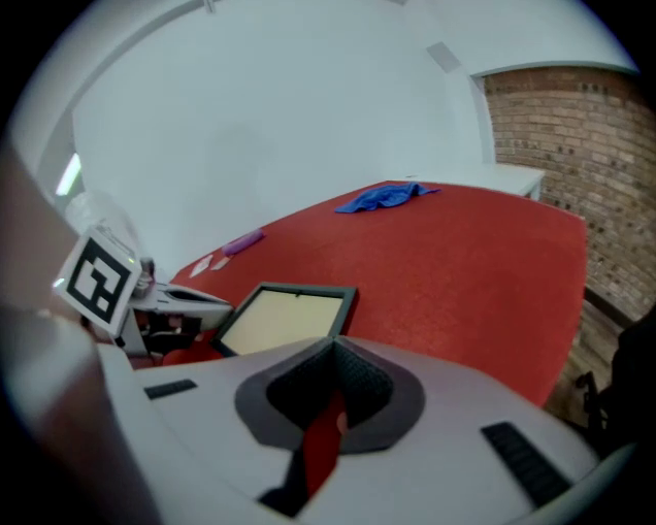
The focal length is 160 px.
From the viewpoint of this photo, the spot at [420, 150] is 71.4 cm away.
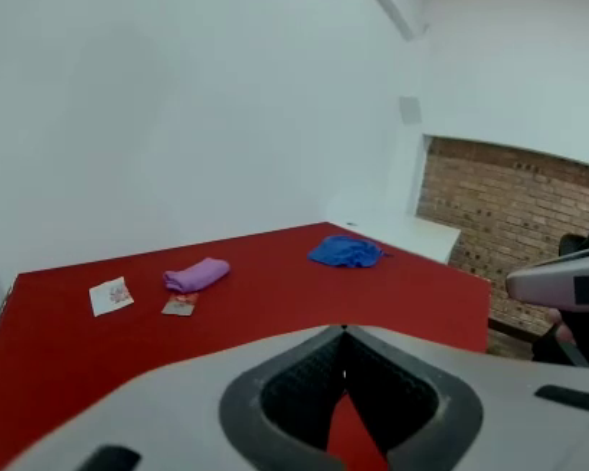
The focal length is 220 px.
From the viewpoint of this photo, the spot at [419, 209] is 163.1 cm away.
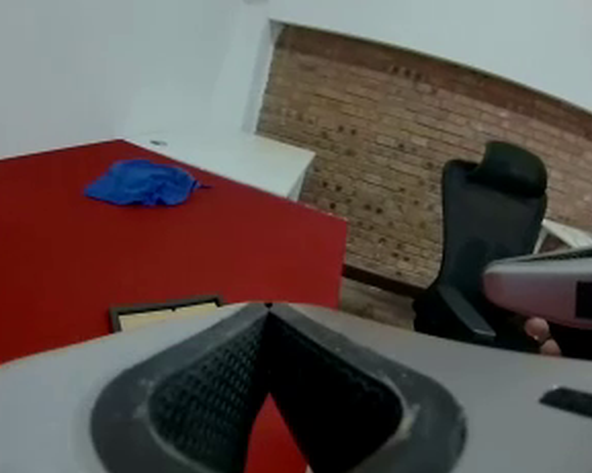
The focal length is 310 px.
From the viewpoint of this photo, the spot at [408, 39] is 135.0 cm away.
